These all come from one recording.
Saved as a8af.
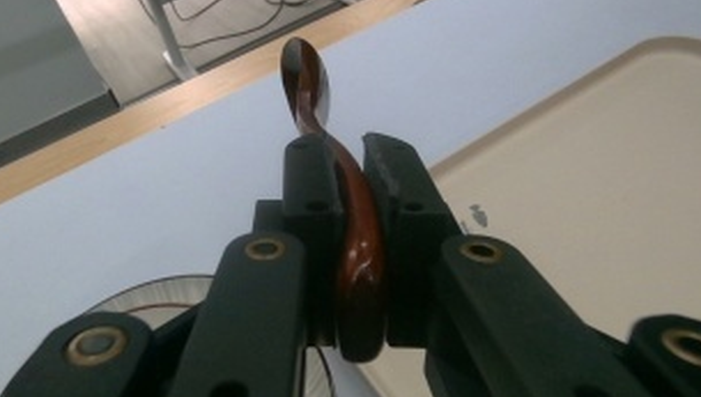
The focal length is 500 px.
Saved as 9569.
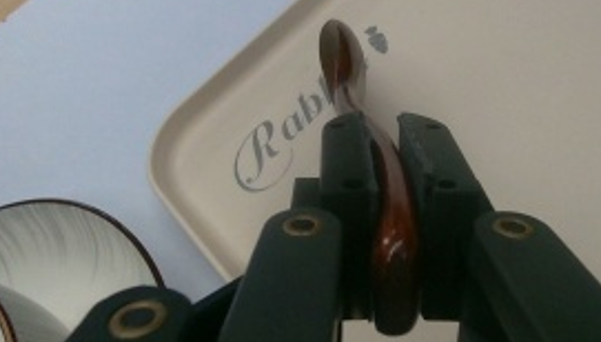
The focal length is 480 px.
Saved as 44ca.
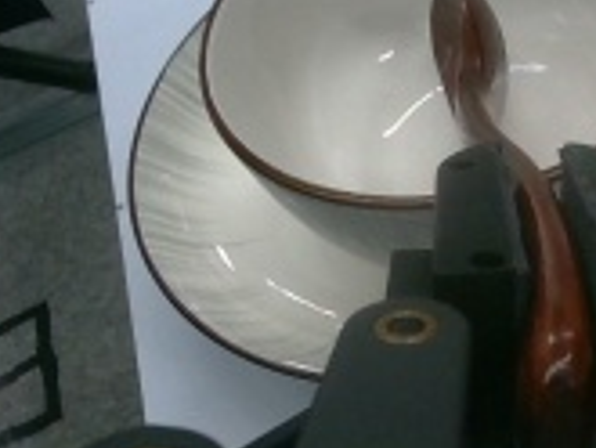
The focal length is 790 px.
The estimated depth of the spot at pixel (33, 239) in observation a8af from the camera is 37.4 centimetres.
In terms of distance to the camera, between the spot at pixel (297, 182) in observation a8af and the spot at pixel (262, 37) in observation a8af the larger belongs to the spot at pixel (262, 37) in observation a8af.
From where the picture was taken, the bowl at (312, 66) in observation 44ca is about 22.0 centimetres away.
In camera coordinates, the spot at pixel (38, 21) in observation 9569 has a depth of 36.2 centimetres.
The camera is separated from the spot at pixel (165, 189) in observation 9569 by 22.7 centimetres.
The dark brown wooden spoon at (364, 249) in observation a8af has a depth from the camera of 8.8 centimetres.
